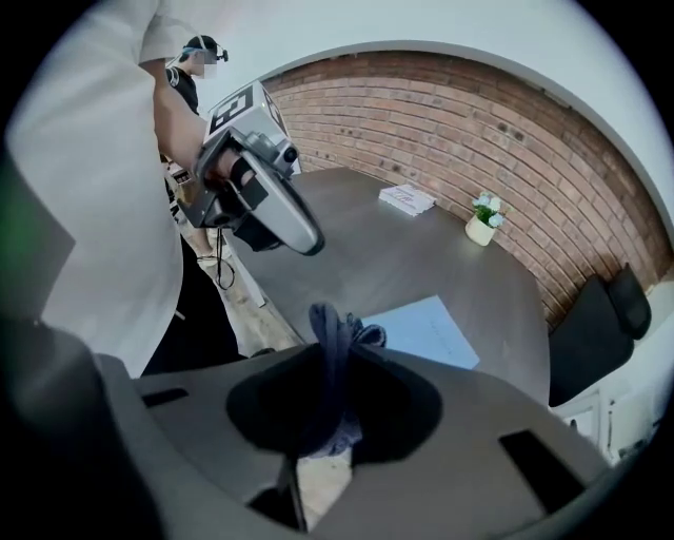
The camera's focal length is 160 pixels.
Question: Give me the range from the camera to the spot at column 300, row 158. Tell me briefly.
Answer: Estimated at 1119 mm.

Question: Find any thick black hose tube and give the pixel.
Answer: No thick black hose tube in view, so I can't say.

